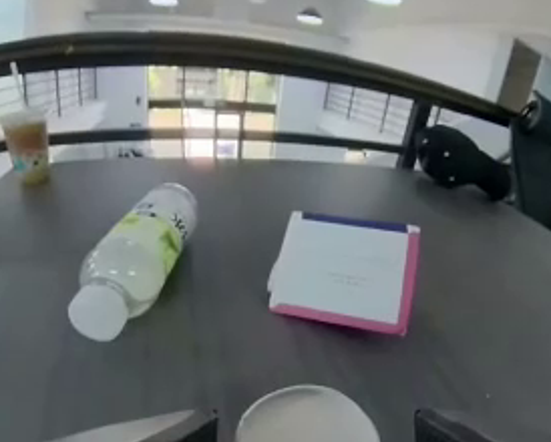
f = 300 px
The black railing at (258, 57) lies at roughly 0.720 m from the camera.
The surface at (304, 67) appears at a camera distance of 0.759 m.
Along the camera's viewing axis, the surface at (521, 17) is 2.890 m out.
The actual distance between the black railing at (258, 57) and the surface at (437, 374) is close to 0.757 m.
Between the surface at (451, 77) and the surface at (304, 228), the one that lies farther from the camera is the surface at (451, 77).
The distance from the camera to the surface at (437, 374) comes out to 0.208 m.
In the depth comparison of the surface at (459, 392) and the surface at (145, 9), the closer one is the surface at (459, 392).
